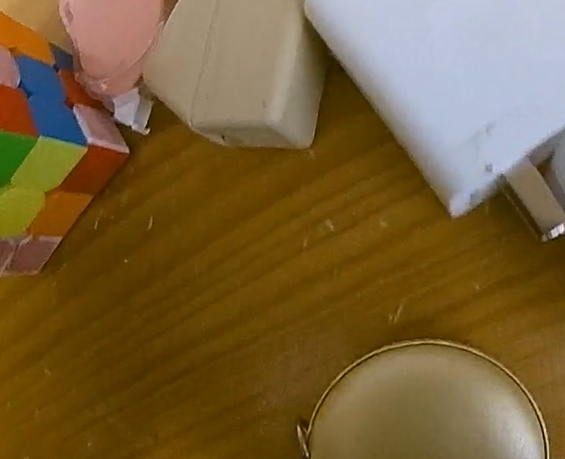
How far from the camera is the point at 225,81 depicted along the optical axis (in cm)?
12.2

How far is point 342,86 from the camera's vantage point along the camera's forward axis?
132 millimetres

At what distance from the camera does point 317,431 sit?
4.09 inches

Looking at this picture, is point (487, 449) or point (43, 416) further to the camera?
point (43, 416)

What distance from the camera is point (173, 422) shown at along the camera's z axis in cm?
14.1

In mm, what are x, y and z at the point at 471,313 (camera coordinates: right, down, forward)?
(44, 20, 114)

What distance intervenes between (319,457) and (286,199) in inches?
2.54

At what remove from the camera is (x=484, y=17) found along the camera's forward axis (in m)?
0.095

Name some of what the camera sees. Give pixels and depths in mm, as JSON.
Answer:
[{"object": "white charger", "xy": [476, 41], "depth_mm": 95}, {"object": "round gold tin", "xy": [428, 453], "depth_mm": 92}, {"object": "beige block", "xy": [251, 33], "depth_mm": 119}]

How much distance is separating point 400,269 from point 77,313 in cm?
10.4

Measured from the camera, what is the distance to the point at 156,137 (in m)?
0.151

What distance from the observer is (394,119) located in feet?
0.337

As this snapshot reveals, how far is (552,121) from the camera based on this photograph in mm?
88

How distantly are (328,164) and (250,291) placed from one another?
0.126 feet

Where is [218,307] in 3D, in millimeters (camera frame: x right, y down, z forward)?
(-18, 20, 138)

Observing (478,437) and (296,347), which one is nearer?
(478,437)

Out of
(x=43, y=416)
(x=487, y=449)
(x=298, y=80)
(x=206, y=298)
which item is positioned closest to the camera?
(x=487, y=449)

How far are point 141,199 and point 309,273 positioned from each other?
5.8cm
